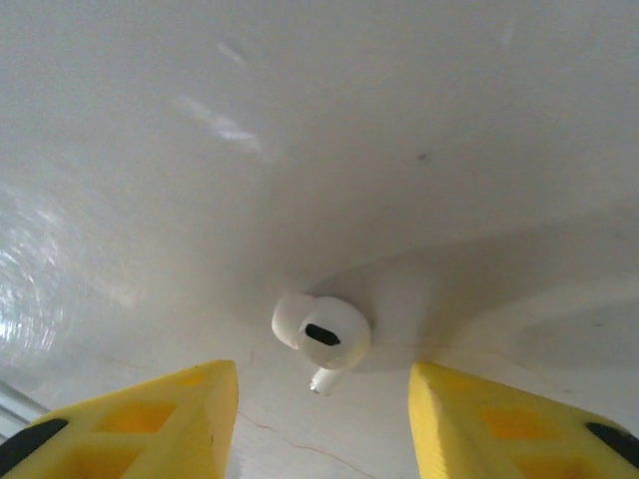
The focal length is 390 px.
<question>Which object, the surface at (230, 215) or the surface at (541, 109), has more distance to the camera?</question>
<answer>surface at (230, 215)</answer>
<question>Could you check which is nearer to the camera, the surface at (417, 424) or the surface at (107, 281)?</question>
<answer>surface at (417, 424)</answer>
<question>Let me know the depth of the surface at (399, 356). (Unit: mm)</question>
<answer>96</answer>
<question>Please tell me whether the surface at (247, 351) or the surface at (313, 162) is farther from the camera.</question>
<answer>surface at (247, 351)</answer>
